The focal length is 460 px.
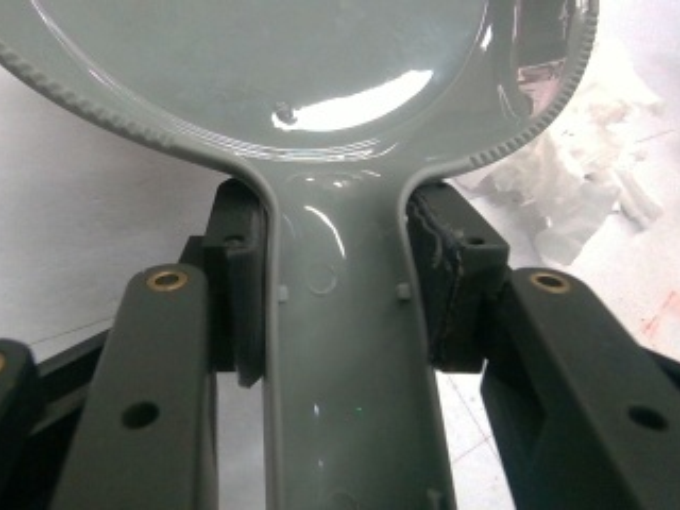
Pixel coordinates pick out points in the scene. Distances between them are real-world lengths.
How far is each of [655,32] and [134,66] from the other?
1.487ft

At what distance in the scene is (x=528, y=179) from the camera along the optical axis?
224mm

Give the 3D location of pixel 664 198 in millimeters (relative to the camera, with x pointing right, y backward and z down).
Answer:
(192, -290, -34)

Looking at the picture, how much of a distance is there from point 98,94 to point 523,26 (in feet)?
0.396

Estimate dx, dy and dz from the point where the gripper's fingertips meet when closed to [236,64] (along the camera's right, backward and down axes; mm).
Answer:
(-21, -3, -42)

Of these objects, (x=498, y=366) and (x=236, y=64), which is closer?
(x=498, y=366)

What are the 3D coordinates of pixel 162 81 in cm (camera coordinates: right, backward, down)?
(-4.1, -10.4, -4.0)

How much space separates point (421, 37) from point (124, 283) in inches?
4.73

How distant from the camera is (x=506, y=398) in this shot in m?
0.080

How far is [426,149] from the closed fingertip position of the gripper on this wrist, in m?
0.033

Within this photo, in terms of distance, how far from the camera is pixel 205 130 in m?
0.105

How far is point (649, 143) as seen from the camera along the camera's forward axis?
0.316m

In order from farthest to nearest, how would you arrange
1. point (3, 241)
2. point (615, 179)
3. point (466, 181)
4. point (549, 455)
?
point (615, 179)
point (466, 181)
point (3, 241)
point (549, 455)

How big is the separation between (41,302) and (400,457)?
121 millimetres

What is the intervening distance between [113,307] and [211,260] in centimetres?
8.6

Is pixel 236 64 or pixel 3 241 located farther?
pixel 3 241

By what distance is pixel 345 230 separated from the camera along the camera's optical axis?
0.099 meters

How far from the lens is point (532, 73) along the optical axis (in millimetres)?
133

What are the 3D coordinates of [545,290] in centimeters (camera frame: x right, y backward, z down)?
(3.4, -8.0, 0.6)

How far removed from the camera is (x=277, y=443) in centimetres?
7.9

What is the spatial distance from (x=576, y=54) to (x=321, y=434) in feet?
0.401

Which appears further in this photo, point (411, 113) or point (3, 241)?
point (3, 241)

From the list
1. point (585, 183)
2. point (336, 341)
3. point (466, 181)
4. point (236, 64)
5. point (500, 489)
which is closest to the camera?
point (336, 341)

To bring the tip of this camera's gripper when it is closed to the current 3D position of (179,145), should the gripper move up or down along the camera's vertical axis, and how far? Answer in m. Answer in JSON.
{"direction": "up", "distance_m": 0.017}

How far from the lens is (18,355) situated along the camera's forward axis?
57 mm

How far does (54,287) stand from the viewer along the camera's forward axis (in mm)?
141

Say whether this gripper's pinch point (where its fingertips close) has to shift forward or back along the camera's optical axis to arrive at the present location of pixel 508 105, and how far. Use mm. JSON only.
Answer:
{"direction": "forward", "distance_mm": 20}
